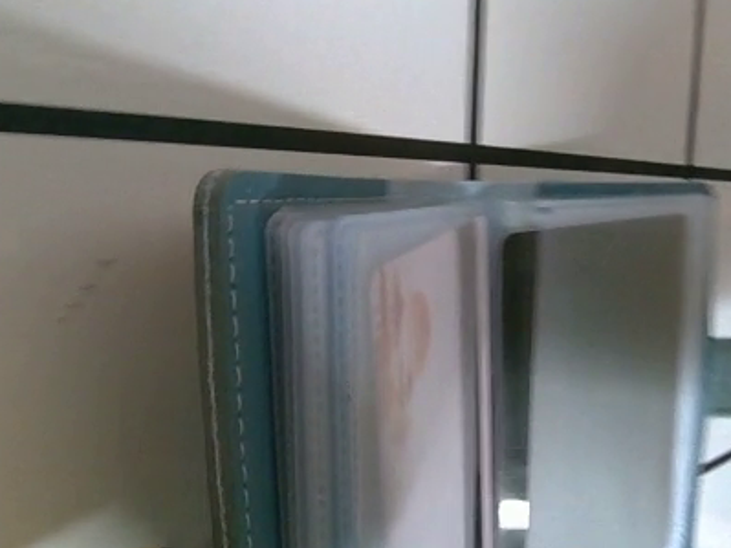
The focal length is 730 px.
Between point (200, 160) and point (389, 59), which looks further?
point (389, 59)

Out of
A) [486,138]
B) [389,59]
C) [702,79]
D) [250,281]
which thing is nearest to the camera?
[250,281]

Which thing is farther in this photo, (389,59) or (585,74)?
(585,74)

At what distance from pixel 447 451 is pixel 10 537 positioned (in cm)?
6.7

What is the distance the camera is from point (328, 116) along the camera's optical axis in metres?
0.128

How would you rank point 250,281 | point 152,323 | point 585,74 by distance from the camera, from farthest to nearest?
point 585,74
point 152,323
point 250,281

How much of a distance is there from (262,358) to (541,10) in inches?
4.69

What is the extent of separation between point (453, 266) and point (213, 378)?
50mm

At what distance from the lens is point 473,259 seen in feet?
0.419

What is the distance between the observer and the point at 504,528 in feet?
0.475

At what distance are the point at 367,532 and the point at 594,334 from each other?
83 mm

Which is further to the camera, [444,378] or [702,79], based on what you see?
[702,79]

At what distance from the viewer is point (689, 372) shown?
0.175 metres

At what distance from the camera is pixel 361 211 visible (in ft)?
0.300

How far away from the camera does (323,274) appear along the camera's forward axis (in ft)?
0.272

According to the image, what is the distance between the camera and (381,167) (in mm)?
137

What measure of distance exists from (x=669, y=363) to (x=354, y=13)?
0.351 ft

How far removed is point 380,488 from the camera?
94 millimetres

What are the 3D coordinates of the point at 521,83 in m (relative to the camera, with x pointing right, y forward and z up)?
(0.034, 0.163, 0.042)

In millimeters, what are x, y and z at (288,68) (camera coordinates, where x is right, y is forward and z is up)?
(-13, 122, 34)

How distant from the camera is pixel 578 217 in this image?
14.9 centimetres

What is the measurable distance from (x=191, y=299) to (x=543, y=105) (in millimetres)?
99

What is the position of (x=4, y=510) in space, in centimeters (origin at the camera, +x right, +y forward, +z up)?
(-4.9, 9.6, -3.2)
